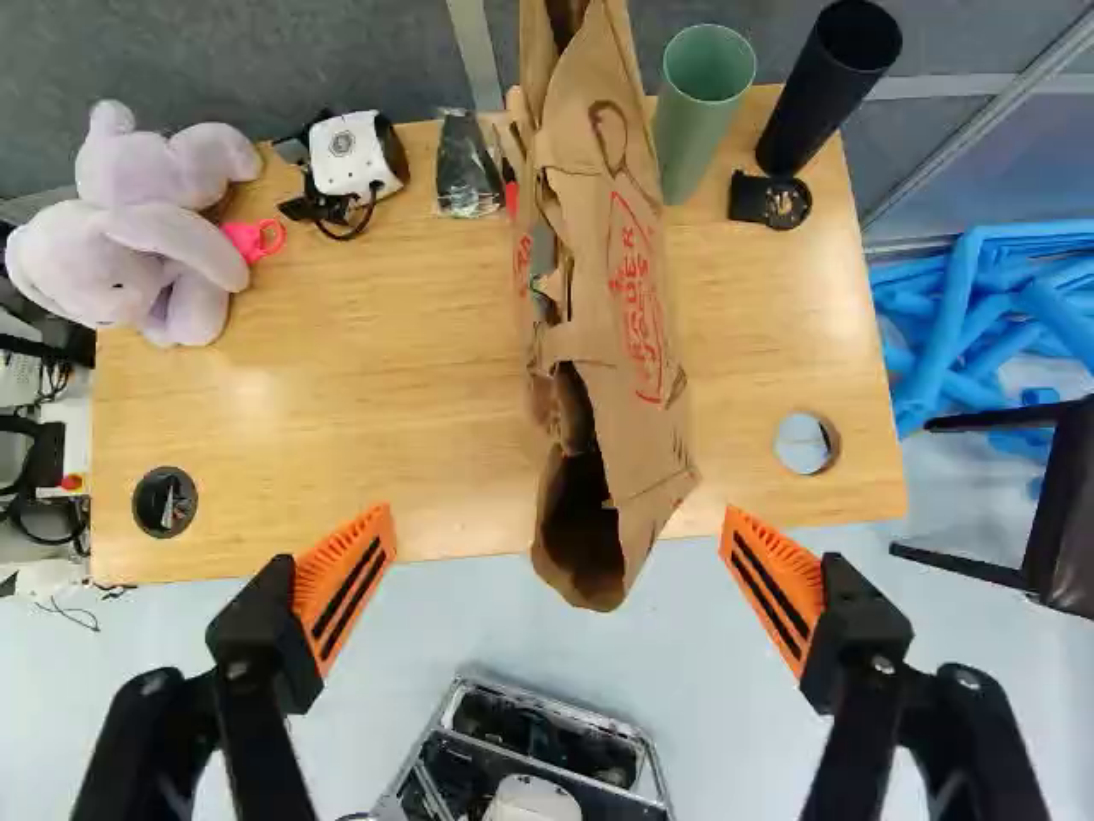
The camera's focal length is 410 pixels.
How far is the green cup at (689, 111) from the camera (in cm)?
41.5
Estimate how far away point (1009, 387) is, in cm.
119.2
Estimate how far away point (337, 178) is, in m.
0.509
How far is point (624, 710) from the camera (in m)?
1.133
